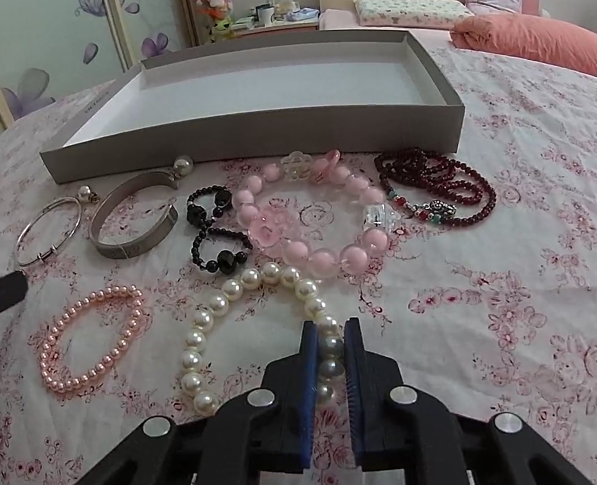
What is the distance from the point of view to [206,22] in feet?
5.990

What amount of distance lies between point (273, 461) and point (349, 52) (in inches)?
14.87

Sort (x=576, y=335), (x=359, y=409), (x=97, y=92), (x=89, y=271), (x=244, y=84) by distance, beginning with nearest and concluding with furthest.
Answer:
(x=359, y=409) < (x=576, y=335) < (x=89, y=271) < (x=244, y=84) < (x=97, y=92)

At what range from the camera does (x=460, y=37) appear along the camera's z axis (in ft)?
3.865

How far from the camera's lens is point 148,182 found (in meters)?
0.217

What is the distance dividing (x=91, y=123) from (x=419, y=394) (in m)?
0.364

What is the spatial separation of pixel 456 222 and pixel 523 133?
132 millimetres

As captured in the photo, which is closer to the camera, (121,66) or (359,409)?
(359,409)

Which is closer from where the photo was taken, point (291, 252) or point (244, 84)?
point (291, 252)

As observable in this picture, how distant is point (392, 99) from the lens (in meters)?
0.258

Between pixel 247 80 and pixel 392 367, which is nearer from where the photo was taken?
pixel 392 367

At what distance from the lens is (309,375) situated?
0.085 m

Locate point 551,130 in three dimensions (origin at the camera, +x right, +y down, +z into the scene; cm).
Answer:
(20.9, -9.6, 21.5)

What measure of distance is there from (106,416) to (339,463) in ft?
0.322

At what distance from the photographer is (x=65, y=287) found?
0.546 feet

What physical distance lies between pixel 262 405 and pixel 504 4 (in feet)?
7.899

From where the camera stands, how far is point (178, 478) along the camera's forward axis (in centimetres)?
5.7

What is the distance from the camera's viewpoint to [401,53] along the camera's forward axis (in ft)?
1.051

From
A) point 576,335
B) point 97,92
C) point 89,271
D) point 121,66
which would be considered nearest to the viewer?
point 576,335

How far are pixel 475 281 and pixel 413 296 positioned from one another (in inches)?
1.21

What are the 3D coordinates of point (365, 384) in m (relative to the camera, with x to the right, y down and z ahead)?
(0.016, 0.035, 0.078)

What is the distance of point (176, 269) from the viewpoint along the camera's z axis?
6.48 inches

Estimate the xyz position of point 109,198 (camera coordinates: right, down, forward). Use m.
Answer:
(-0.130, -0.030, 0.206)
